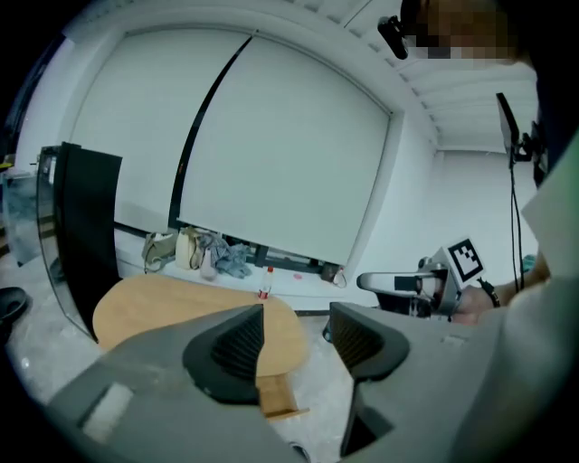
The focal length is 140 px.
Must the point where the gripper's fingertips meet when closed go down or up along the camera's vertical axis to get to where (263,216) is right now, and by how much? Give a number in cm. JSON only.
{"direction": "up", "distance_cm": 20.0}

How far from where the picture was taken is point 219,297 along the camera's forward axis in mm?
664

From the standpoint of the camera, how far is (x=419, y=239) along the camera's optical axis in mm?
1526

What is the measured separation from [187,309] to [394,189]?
6.199 ft

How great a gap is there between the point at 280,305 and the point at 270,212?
0.721 metres

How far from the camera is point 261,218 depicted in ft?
3.708

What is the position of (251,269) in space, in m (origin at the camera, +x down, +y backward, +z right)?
(0.328, -1.179, -0.376)

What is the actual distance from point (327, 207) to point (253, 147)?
0.809 meters

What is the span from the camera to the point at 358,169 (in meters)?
1.185

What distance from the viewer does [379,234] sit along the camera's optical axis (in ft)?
4.169

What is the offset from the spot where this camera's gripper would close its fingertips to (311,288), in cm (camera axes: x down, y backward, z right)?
(47.5, -115.2, 17.7)

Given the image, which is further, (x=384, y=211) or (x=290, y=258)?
(x=290, y=258)

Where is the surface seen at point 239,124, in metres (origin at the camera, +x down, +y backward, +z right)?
(-0.865, -0.860, -0.420)

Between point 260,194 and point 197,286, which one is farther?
point 260,194

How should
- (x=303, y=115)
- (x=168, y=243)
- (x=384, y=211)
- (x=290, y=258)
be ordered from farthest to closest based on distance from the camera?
(x=290, y=258), (x=384, y=211), (x=303, y=115), (x=168, y=243)

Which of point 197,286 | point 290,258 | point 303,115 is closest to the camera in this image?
point 197,286

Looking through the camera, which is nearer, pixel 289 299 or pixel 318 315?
pixel 289 299

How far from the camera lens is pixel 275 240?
47.68 inches

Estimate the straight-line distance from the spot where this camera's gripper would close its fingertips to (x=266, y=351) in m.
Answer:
0.575

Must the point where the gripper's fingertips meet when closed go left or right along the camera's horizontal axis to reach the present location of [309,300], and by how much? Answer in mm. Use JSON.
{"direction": "right", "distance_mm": 160}

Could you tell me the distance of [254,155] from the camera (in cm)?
97.2

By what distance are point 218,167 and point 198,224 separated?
20.07 inches

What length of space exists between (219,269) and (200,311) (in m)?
0.420

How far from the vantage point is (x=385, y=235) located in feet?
4.276

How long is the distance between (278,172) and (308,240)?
0.665m

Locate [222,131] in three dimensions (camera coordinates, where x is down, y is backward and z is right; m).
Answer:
(-0.805, -0.849, -0.554)

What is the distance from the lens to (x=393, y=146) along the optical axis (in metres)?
1.107
